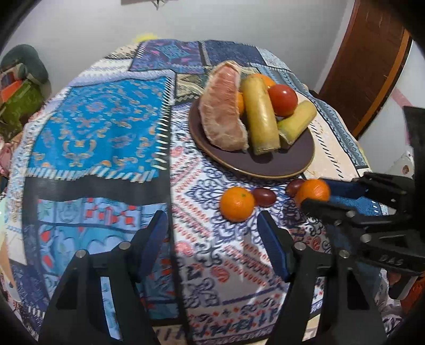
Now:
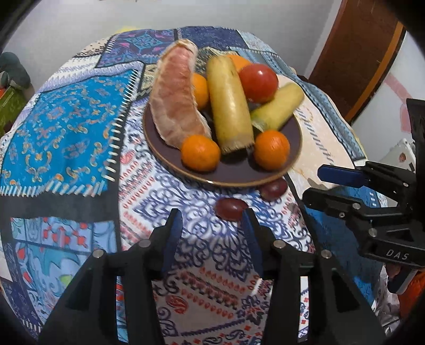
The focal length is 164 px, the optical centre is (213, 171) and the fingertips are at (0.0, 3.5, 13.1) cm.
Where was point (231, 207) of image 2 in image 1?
[263, 195]
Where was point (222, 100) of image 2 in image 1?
[257, 112]
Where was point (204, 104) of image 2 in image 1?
[240, 114]
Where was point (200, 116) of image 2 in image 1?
[240, 123]
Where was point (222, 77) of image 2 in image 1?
[257, 94]
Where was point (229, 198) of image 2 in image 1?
[262, 188]
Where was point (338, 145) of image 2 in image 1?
[343, 154]
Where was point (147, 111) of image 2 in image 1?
[191, 115]
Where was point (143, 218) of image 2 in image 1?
[193, 200]
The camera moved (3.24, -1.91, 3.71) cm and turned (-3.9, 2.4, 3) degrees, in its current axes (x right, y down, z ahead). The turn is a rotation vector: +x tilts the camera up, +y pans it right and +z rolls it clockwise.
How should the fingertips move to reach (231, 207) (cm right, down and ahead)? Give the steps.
Match in image 1: (263, 195)
Lens distortion: small
Without the rotation = (263, 195) rotated by (3.9, -2.4, -3) degrees = (256, 181)
Parallax in y = 181 - 207 = -26 px
Pixels from centre = 181 - 171 = 10 px
Depth = (focal length * move down - pixels from centre * move ahead) / parallax = (164 * (-1.91) - 10 * 3.71) / (-26) = (-313.24 - 37.1) / (-26) = -350.34 / (-26) = 13.5 cm
Right of the camera = (x - centre x) * depth / focal length = (231 - 213) * 13.5 / 164 = 1.5 cm
Down from the camera = (y - centre y) * depth / focal length = (207 - 171) * 13.5 / 164 = 3.0 cm
Offset = (right, down, depth) - fingertips = (1.5, 3.0, 13.5) - (0.0, 3.5, 13.1) = (1.5, -0.5, 0.4) cm
If I closed now, would that point be between the fingertips? maybe
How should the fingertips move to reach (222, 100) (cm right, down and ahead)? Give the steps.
Match in image 1: (257, 112)
Lens distortion: too large to triangulate
Depth by eye: about 13.9 cm
Right of the camera: about 0.9 cm
Down from the camera: about -6.4 cm
Offset = (right, down, depth) - fingertips = (0.9, -6.4, 13.9) - (0.0, 3.5, 13.1) = (0.9, -9.9, 0.8) cm
If I closed now, would that point be between the fingertips? no
